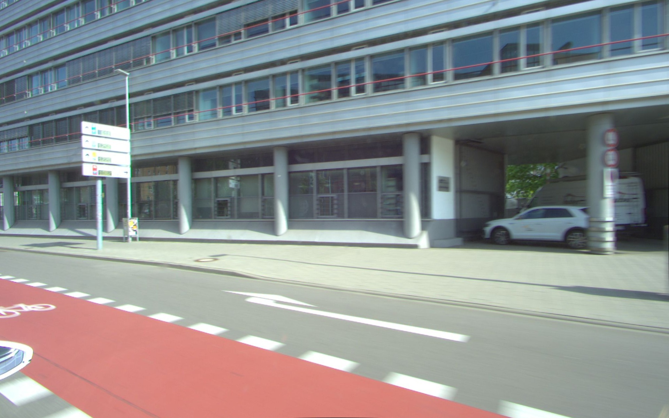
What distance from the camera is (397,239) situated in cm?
1331

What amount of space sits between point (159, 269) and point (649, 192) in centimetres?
2046

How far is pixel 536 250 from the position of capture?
1221 centimetres

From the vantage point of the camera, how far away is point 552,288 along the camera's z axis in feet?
22.9

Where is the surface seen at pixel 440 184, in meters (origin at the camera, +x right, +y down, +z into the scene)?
(4.31, -1.23, 14.00)

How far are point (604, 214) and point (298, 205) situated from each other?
11504 millimetres

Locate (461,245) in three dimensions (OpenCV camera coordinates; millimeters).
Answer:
(5209, 1201, 14071)

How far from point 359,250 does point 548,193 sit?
11.6m

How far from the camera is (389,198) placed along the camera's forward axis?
14.9 meters

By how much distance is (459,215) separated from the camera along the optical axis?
14834 millimetres

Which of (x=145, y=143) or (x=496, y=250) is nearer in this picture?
(x=496, y=250)

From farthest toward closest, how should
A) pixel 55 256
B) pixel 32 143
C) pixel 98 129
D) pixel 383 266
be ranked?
pixel 32 143 > pixel 98 129 > pixel 55 256 > pixel 383 266

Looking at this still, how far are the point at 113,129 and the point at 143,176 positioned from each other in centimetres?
536

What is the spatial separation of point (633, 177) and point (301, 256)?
569 inches

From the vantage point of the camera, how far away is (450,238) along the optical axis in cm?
1428

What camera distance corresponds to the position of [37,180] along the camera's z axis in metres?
25.3

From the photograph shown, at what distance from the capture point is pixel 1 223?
26.8 m

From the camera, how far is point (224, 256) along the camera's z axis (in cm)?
1173

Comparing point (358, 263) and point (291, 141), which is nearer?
point (358, 263)

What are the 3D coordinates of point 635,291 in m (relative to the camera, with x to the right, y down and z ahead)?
(5.84, 1.42, 6.65)

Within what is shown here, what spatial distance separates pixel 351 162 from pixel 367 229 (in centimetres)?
288

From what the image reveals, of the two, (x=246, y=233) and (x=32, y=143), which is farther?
(x=32, y=143)

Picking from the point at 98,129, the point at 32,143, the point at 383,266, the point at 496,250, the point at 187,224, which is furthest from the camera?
the point at 32,143
